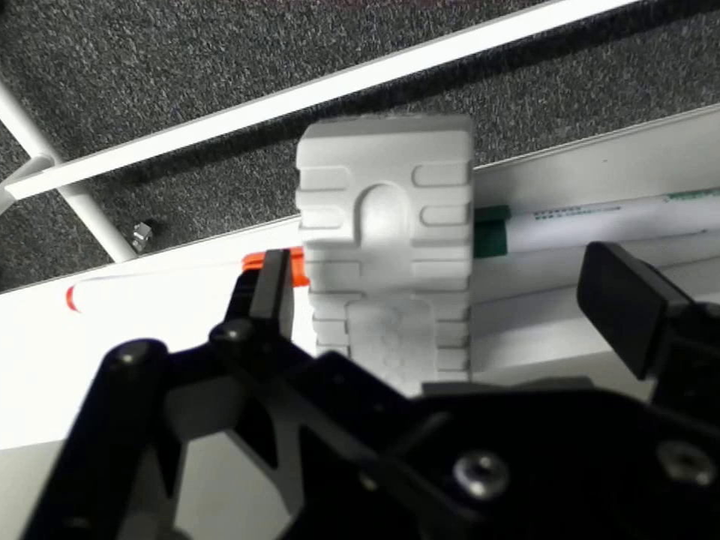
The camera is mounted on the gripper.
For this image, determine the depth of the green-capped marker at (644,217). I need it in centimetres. 20.0cm from the camera.
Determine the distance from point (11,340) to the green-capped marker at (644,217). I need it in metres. The distance is about 0.326m.
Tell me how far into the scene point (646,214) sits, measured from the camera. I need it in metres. Its depth is about 0.200m.
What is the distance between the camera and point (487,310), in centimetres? Depth: 23.3cm.
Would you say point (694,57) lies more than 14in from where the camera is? Yes
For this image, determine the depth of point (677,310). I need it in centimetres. About 12.9cm.
